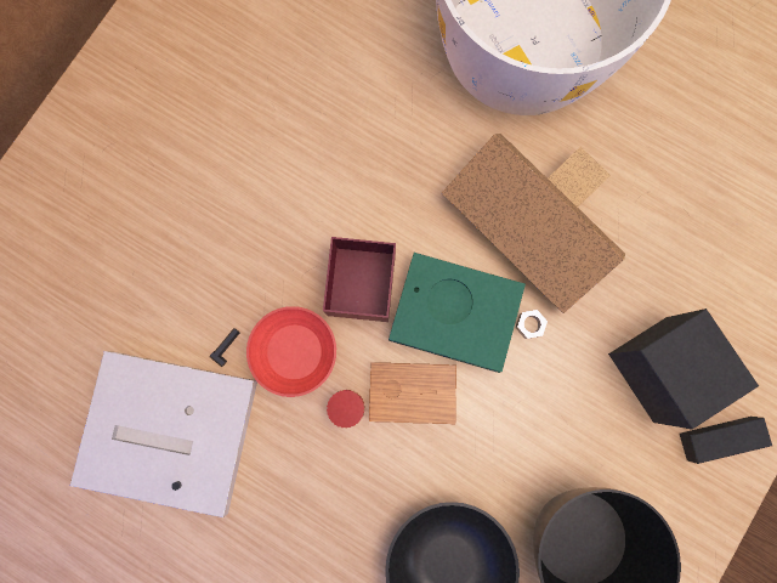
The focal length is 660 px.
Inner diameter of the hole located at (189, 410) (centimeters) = 0.9
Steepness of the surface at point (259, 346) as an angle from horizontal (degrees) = 50
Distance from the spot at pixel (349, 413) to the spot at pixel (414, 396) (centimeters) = 6.6
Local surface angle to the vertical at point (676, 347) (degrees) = 90
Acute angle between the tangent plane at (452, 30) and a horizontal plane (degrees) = 87
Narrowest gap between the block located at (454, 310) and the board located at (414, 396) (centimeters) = 0.4
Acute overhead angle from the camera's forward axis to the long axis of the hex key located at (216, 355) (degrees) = 40
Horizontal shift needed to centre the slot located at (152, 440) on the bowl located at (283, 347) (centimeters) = 15.5
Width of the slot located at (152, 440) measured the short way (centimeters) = 1.4
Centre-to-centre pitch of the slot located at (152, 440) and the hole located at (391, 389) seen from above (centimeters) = 23.1
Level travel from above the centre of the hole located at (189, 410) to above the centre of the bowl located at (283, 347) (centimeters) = 11.2
